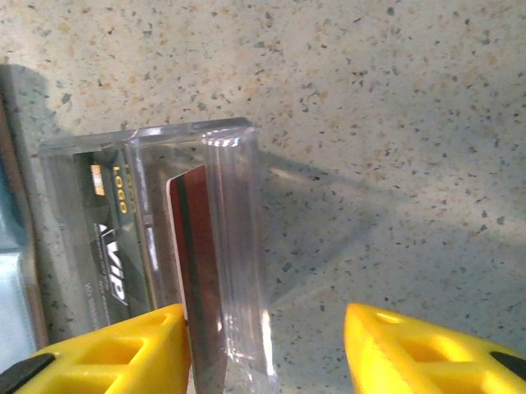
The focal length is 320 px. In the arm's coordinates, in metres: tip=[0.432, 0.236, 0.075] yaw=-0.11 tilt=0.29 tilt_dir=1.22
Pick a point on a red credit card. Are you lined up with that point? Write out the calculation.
Red credit card: pixel (203, 345)
Spot straight below the gripper: (259, 252)
Gap right in the picture ≈ -0.019 m
Gap up in the picture ≈ -0.008 m
Picture right, in the arm's axes = (cos(yaw), sin(yaw)) = (cos(-0.11), sin(-0.11)) = (0.994, -0.110)
Picture up, in the arm's axes = (-sin(yaw), cos(yaw)) = (0.110, 0.994)
Move = gap right · picture right + gap up · picture up = -0.019 · (0.994, -0.110) + (-0.008) · (0.110, 0.994) = (-0.020, -0.006) m
Target = tip + move = (0.432, 0.236) + (-0.020, -0.006) = (0.412, 0.230) m
Distance to move = √((-0.020)² + (-0.006)²) = 0.021 m
Lined up (within 0.02 m)? 0.021 ≥ 0.02, so no
